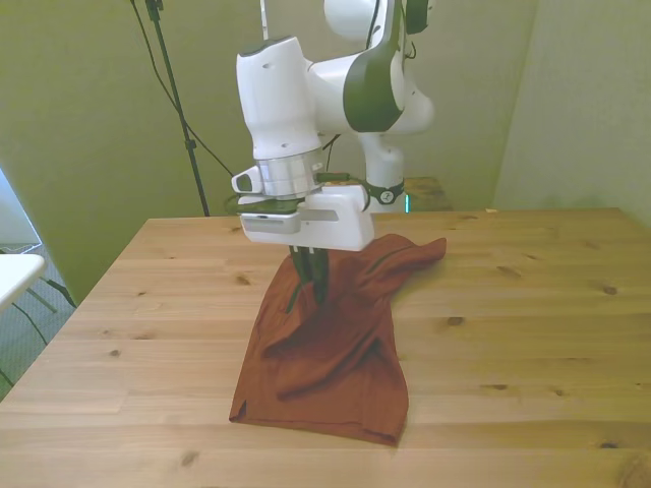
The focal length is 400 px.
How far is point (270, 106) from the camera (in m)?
0.447
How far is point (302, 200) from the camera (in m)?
0.501
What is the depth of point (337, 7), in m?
0.618
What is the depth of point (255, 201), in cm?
53.9
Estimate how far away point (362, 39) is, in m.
0.641
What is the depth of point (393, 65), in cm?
47.7
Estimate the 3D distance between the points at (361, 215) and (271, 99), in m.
0.166
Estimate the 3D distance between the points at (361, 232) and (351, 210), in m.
0.029
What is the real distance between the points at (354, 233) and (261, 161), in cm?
14.2
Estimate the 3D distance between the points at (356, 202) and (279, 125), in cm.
12.5
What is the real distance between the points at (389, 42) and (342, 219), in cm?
23.1
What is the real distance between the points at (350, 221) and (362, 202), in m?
0.026
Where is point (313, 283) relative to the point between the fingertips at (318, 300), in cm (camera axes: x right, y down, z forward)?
-0.7, -2.8, -2.5
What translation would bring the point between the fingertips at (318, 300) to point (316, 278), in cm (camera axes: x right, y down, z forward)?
-0.2, -3.5, -3.2
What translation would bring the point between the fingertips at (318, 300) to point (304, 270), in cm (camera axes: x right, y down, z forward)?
-2.0, -4.5, -2.4
